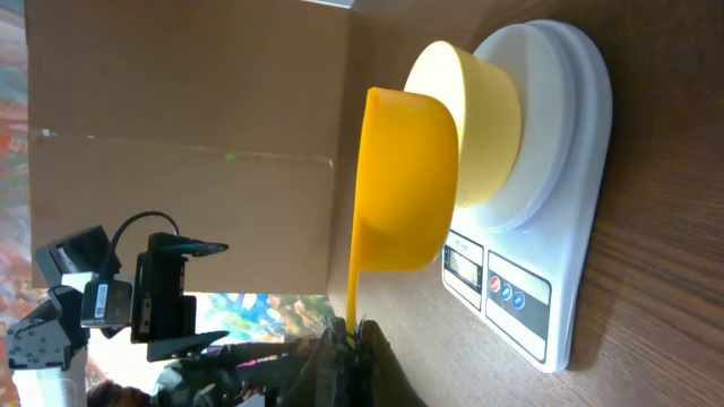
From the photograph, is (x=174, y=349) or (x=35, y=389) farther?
(x=35, y=389)

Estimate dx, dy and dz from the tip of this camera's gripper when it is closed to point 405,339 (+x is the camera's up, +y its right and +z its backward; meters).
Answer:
(-0.147, 0.062, -0.393)

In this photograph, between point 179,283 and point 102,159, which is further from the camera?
point 102,159

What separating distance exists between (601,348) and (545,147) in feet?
0.390

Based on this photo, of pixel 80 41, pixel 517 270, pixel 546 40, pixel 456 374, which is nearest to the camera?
pixel 546 40

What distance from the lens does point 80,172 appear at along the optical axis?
35.66 inches

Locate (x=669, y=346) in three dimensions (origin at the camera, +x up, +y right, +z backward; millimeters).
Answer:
(-68, 148, -173)

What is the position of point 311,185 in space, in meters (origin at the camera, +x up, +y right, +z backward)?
(0.048, -0.135, -1.052)

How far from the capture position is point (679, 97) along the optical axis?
0.175m

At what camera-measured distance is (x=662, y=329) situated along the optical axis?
176 mm

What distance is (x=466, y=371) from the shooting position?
0.340m

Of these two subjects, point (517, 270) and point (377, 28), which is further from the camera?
point (377, 28)

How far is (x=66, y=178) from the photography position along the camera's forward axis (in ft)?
2.954

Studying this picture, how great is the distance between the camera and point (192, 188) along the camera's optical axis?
38.34 inches

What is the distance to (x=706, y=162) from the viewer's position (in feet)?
0.535

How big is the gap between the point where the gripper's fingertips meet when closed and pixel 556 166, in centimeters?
16.5

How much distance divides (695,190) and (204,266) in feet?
3.429

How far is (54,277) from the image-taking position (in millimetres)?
427

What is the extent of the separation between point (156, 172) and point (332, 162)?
46.1 centimetres

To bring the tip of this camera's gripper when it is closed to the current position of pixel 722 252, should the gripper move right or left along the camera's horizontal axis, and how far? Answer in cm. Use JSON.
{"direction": "right", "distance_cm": 15.5}

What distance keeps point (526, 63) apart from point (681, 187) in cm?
10.6

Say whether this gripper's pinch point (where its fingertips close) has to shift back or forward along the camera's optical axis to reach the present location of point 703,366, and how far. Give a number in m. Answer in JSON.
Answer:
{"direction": "forward", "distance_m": 0.065}

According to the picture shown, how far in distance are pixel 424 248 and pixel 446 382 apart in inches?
12.82

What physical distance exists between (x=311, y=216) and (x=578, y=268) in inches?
35.34

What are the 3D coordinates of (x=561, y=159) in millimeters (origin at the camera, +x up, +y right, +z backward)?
(24, 113, -203)

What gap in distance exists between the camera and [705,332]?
6.29 inches

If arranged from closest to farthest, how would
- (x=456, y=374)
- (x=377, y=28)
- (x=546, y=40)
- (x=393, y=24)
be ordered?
(x=546, y=40)
(x=456, y=374)
(x=393, y=24)
(x=377, y=28)
